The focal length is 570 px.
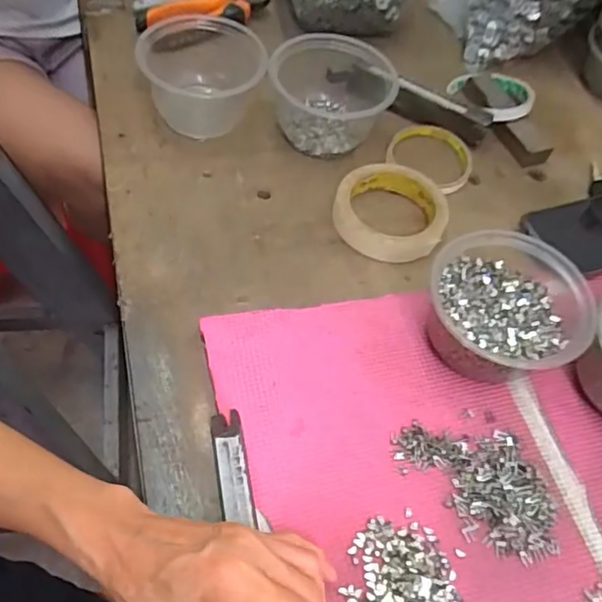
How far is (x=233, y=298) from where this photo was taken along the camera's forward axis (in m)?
0.468

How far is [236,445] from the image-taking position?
37.4 centimetres

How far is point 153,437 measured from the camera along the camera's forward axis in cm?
38.6

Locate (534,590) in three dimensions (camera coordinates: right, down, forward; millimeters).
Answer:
(148, 187, 354)

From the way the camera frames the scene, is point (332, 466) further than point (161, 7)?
No

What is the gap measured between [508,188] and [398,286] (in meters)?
0.177

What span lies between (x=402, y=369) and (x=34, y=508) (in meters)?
0.275

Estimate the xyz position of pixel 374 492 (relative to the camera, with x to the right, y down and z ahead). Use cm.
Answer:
(4.8, 13.1, 37.6)

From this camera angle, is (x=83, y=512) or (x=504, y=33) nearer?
(x=83, y=512)

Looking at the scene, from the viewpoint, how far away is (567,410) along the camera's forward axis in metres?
0.441

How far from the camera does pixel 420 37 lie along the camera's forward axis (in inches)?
28.52

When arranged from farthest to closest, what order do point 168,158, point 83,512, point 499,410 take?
point 168,158 → point 499,410 → point 83,512

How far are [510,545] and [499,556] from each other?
11 mm

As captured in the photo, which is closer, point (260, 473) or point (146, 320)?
point (260, 473)

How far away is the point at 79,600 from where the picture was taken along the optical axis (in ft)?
1.686

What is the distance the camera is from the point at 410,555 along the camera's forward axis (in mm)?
351

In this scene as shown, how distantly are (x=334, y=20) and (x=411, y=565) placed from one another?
1.899 ft

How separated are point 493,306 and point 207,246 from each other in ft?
0.775

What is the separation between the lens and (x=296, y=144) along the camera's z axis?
58.0 centimetres

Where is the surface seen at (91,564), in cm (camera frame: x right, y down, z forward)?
(-11.2, 14.1, 27.9)

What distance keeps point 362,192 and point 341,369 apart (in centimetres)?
19.5

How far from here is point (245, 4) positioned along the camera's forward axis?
66.9 cm

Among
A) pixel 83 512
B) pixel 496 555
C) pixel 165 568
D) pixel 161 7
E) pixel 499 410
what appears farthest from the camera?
pixel 161 7
